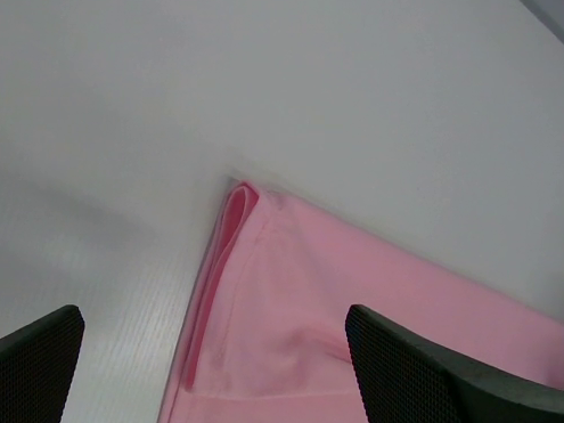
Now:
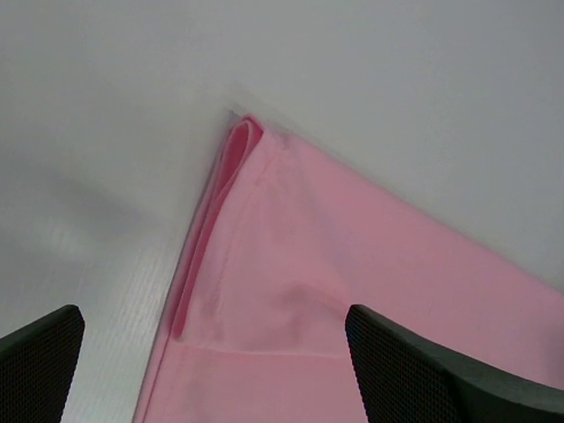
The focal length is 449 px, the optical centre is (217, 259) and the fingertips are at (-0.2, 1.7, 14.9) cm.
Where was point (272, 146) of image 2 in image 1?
[268, 208]
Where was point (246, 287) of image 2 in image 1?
[251, 338]
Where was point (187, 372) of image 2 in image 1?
[197, 420]
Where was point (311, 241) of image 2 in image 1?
[310, 291]
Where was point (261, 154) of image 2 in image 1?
[258, 216]
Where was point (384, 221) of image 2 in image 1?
[381, 268]
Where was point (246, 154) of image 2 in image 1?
[244, 217]
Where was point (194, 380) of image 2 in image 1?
out of view
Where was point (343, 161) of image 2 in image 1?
[338, 215]
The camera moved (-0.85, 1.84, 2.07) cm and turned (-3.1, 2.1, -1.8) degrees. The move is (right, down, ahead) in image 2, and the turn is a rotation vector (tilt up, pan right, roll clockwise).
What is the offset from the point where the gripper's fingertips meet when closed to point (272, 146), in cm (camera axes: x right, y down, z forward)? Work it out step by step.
In image 1: (268, 208)
Lens distortion: small
With the camera's turn undone = (268, 208) rotated by (3.1, -2.1, 1.8) degrees = (254, 185)
Parallax in y = 185 - 146 = 39 px
Pixels from centre = 185 - 259 = -74 px
Depth = (focal length * move down - pixels from centre * move ahead) / parallax = (449 * 1.84 - (-74) * 2.07) / 39 = (826.16 - (-153.18)) / 39 = 979.34 / 39 = 25.1 cm
Right of the camera = (x - centre x) * depth / focal length = (272 - 217) * 25.1 / 449 = 3.1 cm
Down from the camera = (y - centre y) * depth / focal length = (146 - 259) * 25.1 / 449 = -6.3 cm
Offset = (right, down, depth) - fingertips = (3.1, -6.3, 25.1) - (-0.2, 1.7, 14.9) = (3.3, -8.0, 10.2) cm
Between the fingers? no
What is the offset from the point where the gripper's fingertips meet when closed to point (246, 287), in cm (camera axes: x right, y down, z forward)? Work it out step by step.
In image 1: (251, 338)
Lens distortion: small
With the camera's turn undone = (251, 338) rotated by (3.1, -2.1, 1.8) degrees = (232, 314)
Parallax in y = 314 - 287 = 27 px
Pixels from centre = 314 - 259 = 55 px
Depth = (focal length * move down - pixels from centre * move ahead) / parallax = (449 * 1.84 - 55 * 2.07) / 27 = (826.16 - 113.85) / 27 = 712.31 / 27 = 26.4 cm
Right of the camera = (x - centre x) * depth / focal length = (246 - 217) * 26.4 / 449 = 1.7 cm
Down from the camera = (y - centre y) * depth / focal length = (287 - 259) * 26.4 / 449 = 1.6 cm
Offset = (right, down, depth) - fingertips = (1.7, 1.6, 26.4) - (-0.2, 1.7, 14.9) = (1.9, -0.1, 11.5) cm
Between the fingers? no
